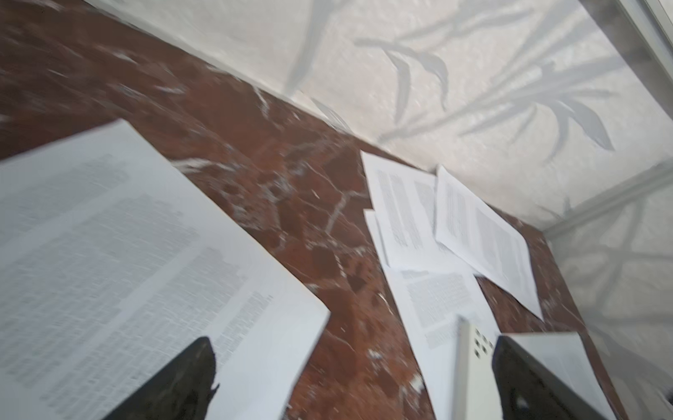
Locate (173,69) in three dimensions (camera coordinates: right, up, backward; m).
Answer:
(-0.216, 0.176, -0.380)

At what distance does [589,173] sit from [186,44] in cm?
87.1

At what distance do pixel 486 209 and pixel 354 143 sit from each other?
0.373 metres

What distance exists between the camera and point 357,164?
0.485 m

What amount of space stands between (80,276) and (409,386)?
1.097 ft

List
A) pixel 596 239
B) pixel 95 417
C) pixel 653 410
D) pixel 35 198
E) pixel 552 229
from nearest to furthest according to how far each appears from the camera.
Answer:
pixel 95 417, pixel 35 198, pixel 653 410, pixel 596 239, pixel 552 229

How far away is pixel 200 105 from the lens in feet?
1.231

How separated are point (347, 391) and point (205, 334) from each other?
149mm

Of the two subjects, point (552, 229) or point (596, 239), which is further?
point (552, 229)

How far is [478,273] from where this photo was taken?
51.6cm

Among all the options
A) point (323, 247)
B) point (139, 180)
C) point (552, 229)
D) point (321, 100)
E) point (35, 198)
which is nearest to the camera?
point (35, 198)

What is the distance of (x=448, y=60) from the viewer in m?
0.445

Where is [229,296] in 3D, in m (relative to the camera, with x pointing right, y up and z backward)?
(-0.102, -0.077, -0.284)

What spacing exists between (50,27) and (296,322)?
0.407m

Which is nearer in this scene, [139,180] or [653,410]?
[139,180]

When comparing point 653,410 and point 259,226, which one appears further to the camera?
point 653,410

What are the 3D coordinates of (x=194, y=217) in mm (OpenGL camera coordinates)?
(-145, -6, -303)

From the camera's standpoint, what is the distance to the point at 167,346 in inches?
9.59

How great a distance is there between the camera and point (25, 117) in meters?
0.268

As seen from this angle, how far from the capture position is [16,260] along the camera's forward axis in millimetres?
224

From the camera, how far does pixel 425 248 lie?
471mm

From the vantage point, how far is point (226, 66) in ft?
1.429

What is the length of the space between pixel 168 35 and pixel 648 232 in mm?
1032
